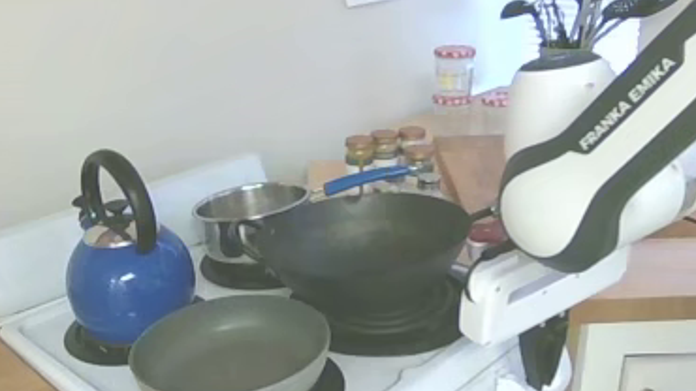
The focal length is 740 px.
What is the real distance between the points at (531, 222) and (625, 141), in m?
0.091
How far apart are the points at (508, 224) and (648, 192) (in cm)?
9.7
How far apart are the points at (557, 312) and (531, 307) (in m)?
0.054
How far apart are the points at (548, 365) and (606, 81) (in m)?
0.309
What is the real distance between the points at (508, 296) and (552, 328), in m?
0.093
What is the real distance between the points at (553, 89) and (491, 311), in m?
0.203
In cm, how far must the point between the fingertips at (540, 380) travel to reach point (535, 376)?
1.4
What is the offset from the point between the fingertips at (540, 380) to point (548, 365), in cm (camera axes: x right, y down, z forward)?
-0.1, -2.0, -2.2
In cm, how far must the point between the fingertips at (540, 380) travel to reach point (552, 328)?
7.4
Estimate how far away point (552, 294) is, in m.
0.706
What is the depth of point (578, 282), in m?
0.720
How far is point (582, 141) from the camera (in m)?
0.494
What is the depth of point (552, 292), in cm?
70.5
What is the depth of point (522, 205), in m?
0.539
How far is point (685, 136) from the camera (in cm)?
44.3
